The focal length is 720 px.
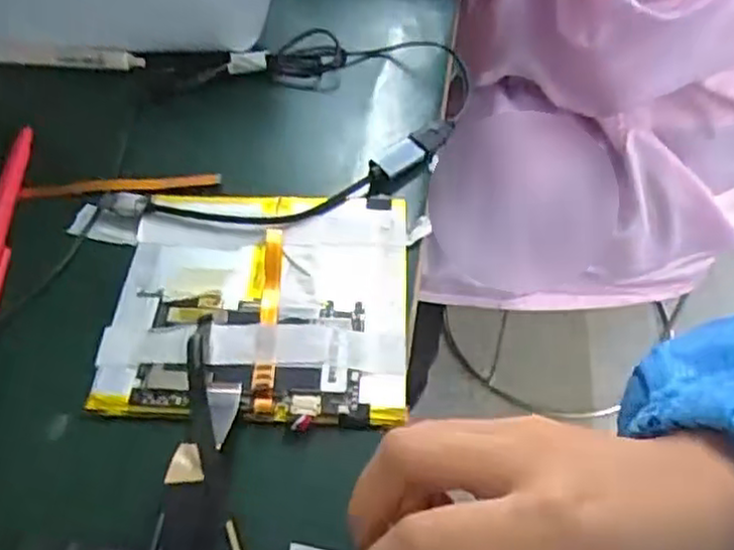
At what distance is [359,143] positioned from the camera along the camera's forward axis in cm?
40.0

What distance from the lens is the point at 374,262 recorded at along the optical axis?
335 mm

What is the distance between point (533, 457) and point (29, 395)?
0.200 metres

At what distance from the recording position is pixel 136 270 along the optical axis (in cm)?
33.7

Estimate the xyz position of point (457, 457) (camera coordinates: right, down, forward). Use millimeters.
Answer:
(27, 54, 215)

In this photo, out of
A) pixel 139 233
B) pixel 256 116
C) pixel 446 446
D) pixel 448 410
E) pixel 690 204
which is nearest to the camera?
pixel 446 446

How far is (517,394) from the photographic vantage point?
121.9cm

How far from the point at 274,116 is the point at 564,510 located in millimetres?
302

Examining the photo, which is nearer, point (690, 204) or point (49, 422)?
point (49, 422)

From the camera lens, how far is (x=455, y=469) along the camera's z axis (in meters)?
0.213

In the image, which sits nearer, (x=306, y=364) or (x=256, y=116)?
(x=306, y=364)

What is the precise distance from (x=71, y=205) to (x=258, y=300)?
0.124 metres

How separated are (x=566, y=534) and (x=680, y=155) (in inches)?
23.66

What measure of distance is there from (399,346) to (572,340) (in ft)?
3.200

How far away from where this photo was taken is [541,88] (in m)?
0.569

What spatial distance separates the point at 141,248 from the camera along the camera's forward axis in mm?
344

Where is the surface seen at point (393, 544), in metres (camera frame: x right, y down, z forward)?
(0.007, 0.075, 0.201)

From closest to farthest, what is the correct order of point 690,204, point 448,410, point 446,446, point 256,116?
point 446,446 < point 256,116 < point 690,204 < point 448,410

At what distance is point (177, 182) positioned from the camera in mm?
372

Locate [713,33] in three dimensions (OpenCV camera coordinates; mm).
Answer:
(241, -168, 510)

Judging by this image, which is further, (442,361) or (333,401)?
(442,361)

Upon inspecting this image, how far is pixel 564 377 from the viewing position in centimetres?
123.9
